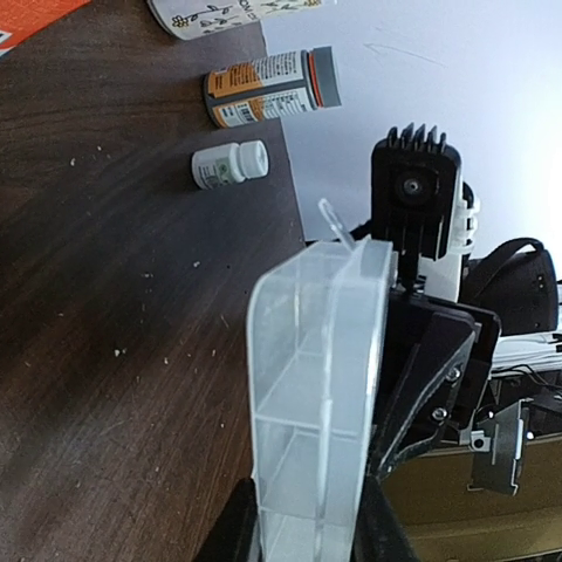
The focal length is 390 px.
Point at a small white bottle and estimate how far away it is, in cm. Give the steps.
Position in the image: (230, 164)
Opposite edges: (191, 171), (267, 157)
Size in the image = sqrt((267 - 191)^2 + (171 - 157)^2) = 77 px
True size: about 5.5 cm
Distance from the camera = focal length * true size / size in the image = 390 * 5.5 / 77 = 27.9 cm
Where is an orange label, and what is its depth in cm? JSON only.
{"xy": [237, 81], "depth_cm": 27.5}
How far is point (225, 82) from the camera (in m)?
0.278
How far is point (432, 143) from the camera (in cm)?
13.7
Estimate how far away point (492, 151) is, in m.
0.575
